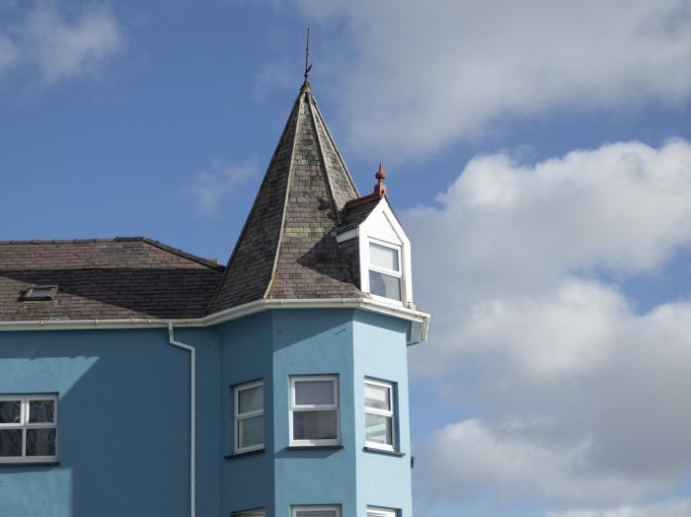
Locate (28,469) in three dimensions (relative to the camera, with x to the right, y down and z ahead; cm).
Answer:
(-678, 450, 2823)

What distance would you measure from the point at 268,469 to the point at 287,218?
6.07m

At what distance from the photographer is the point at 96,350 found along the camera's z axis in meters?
29.3

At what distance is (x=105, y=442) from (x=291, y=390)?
4275 millimetres

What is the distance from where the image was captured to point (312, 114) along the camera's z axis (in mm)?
32594

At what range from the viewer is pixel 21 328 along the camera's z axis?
2917 cm

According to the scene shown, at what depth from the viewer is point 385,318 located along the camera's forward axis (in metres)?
29.1

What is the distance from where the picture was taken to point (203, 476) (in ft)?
92.8

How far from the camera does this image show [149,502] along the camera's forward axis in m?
28.1

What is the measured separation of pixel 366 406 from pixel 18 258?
10.1 meters

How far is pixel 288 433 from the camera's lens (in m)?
27.5

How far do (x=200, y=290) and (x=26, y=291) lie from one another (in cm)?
406

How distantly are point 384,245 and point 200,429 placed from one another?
19.2ft

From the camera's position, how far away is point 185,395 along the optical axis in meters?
28.9

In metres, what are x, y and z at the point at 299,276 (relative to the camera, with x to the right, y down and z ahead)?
(-1.00, 0.40, 28.86)

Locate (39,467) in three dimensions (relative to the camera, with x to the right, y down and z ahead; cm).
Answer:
(-654, 447, 2827)

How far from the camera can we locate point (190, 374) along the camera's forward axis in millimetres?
29109

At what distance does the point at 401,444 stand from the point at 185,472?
15.3ft
